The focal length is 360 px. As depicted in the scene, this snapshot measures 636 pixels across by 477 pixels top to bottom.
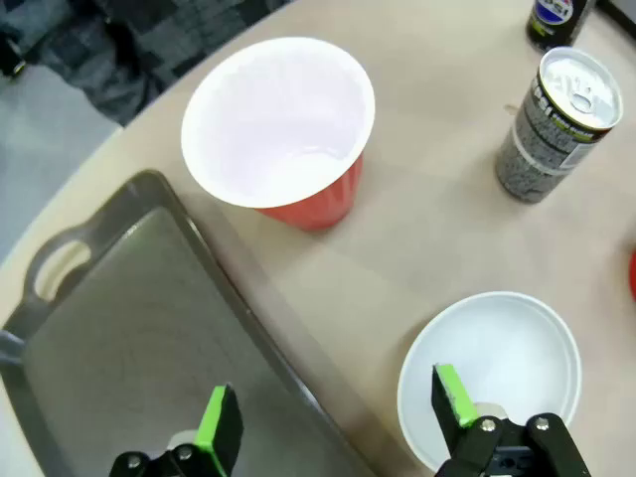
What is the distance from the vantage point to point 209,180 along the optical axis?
0.537ft

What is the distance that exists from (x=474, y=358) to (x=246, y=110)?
209mm

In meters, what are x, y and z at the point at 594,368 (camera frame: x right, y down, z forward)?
(0.205, 0.092, 0.199)

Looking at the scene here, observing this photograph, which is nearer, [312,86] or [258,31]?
[312,86]

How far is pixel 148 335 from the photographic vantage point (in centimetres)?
25.7

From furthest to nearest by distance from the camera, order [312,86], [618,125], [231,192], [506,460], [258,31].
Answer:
[258,31] → [618,125] → [312,86] → [231,192] → [506,460]

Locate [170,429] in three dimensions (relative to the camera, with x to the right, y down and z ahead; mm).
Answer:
(-113, 143, 237)

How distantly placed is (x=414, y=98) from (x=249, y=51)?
149mm

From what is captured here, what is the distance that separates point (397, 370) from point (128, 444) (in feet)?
0.743

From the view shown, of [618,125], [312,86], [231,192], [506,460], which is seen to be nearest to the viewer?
[506,460]

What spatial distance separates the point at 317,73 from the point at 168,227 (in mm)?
173

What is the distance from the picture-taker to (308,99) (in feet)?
0.696

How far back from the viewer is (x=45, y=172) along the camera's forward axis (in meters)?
1.471

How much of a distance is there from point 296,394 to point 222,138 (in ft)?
0.558

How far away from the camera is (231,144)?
8.14 inches

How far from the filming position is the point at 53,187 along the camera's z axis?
4.709 ft

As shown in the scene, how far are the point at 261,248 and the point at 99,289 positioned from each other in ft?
0.507

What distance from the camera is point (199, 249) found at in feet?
0.871

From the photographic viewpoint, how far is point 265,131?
9.13 inches

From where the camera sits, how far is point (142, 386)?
24.8 centimetres

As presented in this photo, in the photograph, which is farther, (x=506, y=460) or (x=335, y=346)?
(x=335, y=346)

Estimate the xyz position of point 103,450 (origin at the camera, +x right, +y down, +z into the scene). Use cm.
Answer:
(-18.8, 18.2, 24.0)

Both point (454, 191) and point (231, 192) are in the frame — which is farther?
point (454, 191)
